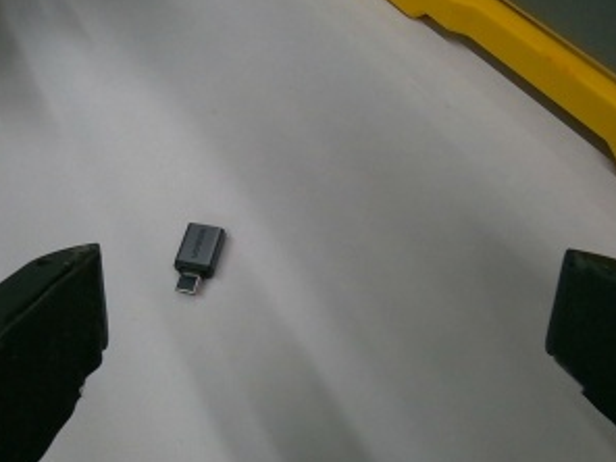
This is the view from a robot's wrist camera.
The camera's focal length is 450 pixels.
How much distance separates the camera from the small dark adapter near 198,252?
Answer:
Approx. 6.5 in.
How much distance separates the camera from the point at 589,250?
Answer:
Approx. 6.7 in.
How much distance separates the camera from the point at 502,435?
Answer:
Approx. 5.6 in.
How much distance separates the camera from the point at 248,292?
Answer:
Approx. 6.5 in.
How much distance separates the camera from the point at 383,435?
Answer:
Approx. 5.6 in.
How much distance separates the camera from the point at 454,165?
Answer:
Approx. 7.4 in.
